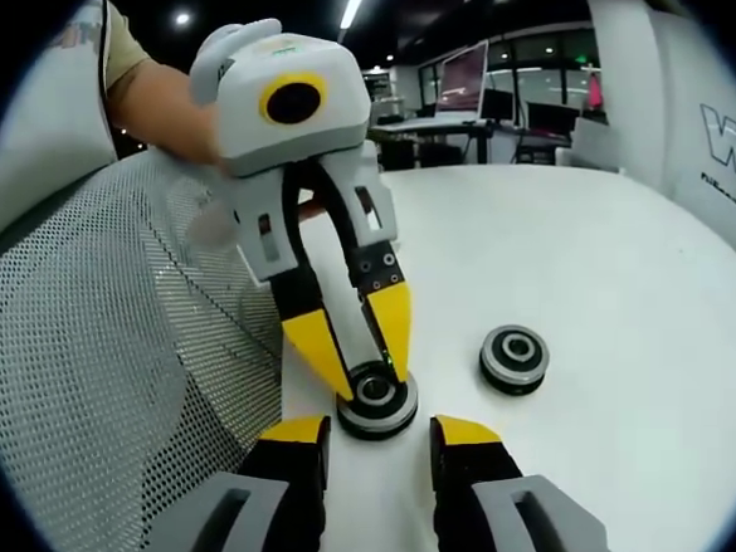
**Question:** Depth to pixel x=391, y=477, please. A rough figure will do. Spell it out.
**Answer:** Four inches.

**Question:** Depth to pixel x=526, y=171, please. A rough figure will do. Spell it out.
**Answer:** Twenty inches.

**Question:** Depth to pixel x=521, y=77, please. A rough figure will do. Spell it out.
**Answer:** Ninety inches.

